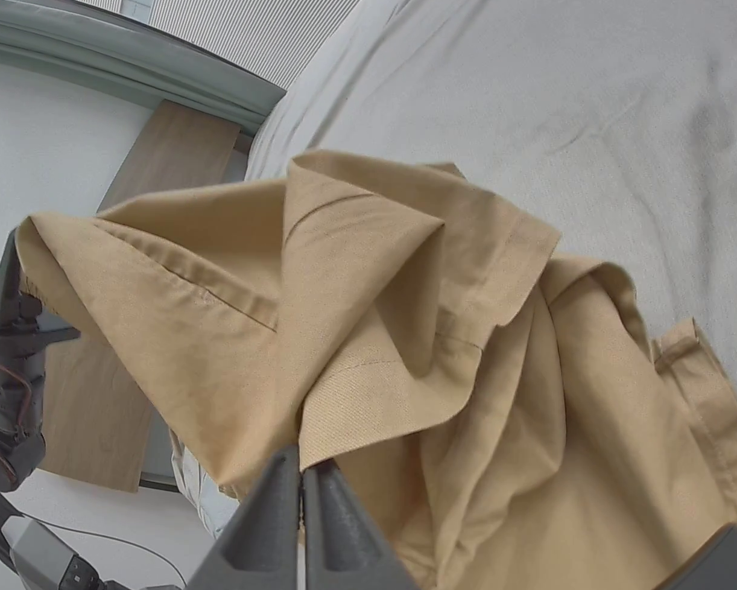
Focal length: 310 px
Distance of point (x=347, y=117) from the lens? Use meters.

0.519 metres.

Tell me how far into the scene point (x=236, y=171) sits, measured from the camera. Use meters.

1.264 metres.

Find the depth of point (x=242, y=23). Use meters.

0.897 metres.

